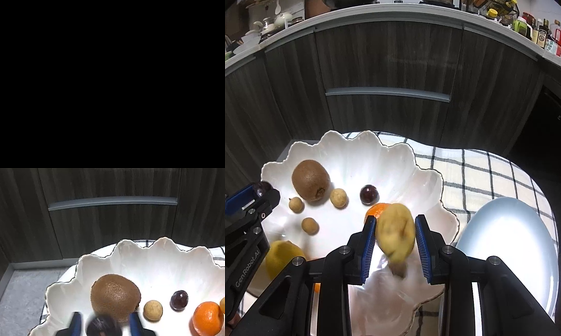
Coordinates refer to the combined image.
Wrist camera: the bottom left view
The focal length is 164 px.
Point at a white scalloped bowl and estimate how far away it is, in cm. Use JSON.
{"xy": [174, 264], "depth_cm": 23.9}
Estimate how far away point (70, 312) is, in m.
0.19
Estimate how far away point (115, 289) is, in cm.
19.1
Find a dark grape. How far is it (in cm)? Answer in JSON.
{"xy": [179, 300], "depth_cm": 20.9}
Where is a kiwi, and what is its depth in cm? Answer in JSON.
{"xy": [115, 297], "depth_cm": 18.7}
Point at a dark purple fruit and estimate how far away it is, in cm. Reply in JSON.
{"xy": [104, 331], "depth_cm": 10.9}
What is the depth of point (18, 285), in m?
0.94
